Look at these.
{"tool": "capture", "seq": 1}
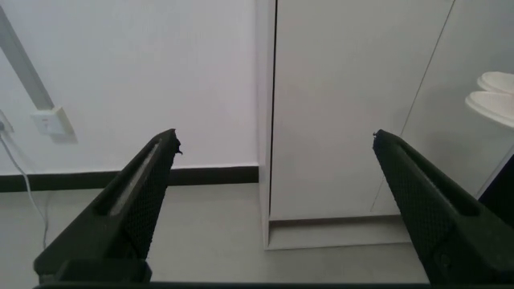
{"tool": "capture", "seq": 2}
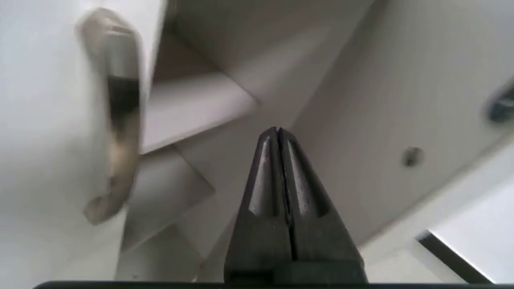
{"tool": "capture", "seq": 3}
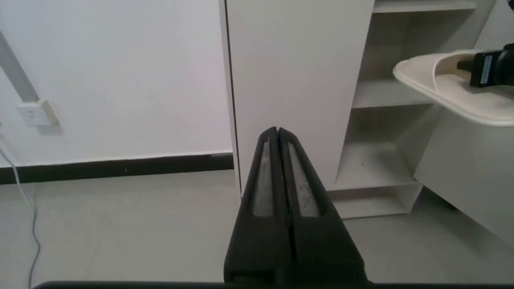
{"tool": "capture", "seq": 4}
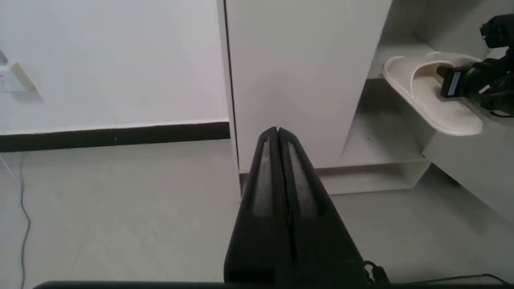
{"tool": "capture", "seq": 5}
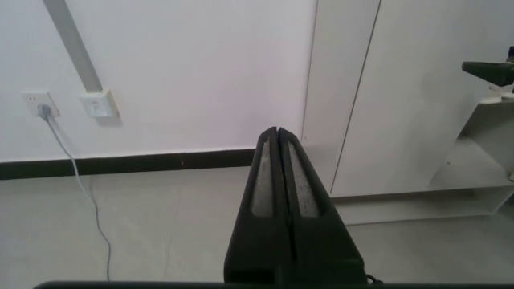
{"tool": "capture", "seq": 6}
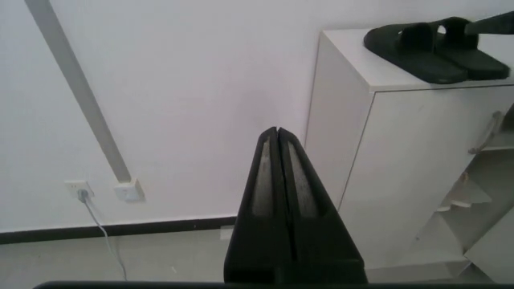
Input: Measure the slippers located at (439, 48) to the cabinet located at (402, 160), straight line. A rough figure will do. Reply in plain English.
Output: Taking depth into account, the slippers located at (439, 48) and the cabinet located at (402, 160) are 17 cm apart.
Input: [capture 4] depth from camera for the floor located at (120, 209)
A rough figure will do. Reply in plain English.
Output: In camera coordinates, the floor located at (120, 209) has a depth of 61 cm.
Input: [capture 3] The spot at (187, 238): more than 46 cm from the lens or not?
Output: yes
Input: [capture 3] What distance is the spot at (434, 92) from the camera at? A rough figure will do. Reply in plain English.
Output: The camera sees the spot at (434, 92) at a depth of 31 cm.
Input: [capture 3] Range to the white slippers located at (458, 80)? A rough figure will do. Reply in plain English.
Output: The distance from the camera to the white slippers located at (458, 80) is 31 cm.
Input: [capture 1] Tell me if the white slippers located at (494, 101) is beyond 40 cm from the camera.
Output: no
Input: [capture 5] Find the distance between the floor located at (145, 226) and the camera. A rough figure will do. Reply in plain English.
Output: The camera is separated from the floor located at (145, 226) by 62 cm.
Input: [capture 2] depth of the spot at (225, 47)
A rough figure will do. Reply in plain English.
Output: Seen from the camera, the spot at (225, 47) lies at a depth of 34 cm.
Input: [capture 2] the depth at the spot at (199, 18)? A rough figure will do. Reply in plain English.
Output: The estimated depth of the spot at (199, 18) from the camera is 34 cm.
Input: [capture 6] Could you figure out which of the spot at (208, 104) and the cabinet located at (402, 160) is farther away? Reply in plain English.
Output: Of the spot at (208, 104) and the cabinet located at (402, 160), the more remote from the camera is the spot at (208, 104).
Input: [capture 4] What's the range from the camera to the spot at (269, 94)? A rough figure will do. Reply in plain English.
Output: The z-distance from the camera to the spot at (269, 94) is 40 cm.
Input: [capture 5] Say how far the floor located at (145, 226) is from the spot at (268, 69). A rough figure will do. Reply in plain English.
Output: The real-world distance between the floor located at (145, 226) and the spot at (268, 69) is approximately 46 cm.
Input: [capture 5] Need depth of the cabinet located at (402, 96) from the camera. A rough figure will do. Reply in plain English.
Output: Judging by eye, the cabinet located at (402, 96) is 39 cm from the camera.
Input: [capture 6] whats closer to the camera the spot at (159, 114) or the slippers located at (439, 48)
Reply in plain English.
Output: Measured from the camera, the closer of the spot at (159, 114) and the slippers located at (439, 48) is the slippers located at (439, 48).
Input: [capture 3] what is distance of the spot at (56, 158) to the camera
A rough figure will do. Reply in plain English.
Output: The estimated depth of the spot at (56, 158) from the camera is 72 cm.
